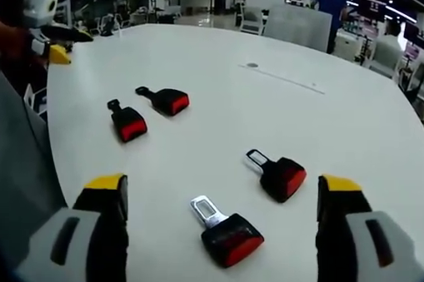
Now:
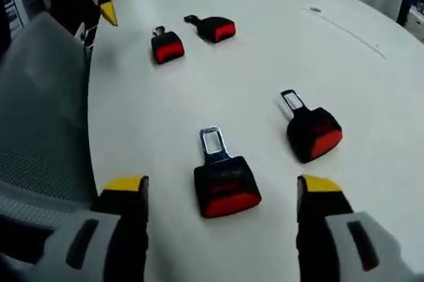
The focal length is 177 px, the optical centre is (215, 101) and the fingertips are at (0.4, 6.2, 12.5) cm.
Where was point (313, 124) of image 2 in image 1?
[281, 172]
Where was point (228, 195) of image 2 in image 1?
[238, 244]
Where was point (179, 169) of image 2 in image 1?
[186, 239]
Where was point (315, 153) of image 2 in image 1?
[289, 193]
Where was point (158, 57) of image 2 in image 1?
[124, 136]
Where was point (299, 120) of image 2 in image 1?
[268, 172]
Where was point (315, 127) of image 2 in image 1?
[283, 174]
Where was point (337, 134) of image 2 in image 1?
[302, 173]
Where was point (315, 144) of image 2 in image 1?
[287, 186]
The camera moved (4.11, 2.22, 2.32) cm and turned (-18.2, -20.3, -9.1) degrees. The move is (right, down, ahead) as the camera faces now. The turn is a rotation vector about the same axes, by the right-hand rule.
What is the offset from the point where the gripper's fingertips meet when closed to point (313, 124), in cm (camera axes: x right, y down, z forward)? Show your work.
Match in image 1: (281, 172)
Lens distortion: too large to triangulate
Depth: about 14.8 cm
Right of the camera: about 9.2 cm
Down from the camera: about 2.2 cm
Offset = (right, down, depth) - fingertips = (9.2, 2.2, 14.8) - (0.4, 6.2, 12.5) = (8.8, -4.0, 2.3) cm
Between the fingers? no
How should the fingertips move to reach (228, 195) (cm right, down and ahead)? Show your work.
Match in image 1: (238, 244)
Lens distortion: significant, but it mostly cancels in the depth
With the camera's turn undone = (238, 244) rotated by (18.2, 20.3, 9.1) degrees = (279, 182)
Parallax in x = 279 - 228 = 51 px
Pixels from centre = 279 - 215 = 64 px
Depth = (focal length * move right - pixels from centre * move ahead) / parallax = (177 * 4.11 - 64 * 2.32) / 51 = (727.47 - 148.48) / 51 = 578.99 / 51 = 11.4 cm
Right of the camera: about 0.9 cm
Down from the camera: about 6.8 cm
Offset = (right, down, depth) - fingertips = (0.9, 6.8, 11.4) - (0.4, 6.2, 12.5) = (0.5, 0.6, -1.1) cm
Between the fingers? yes
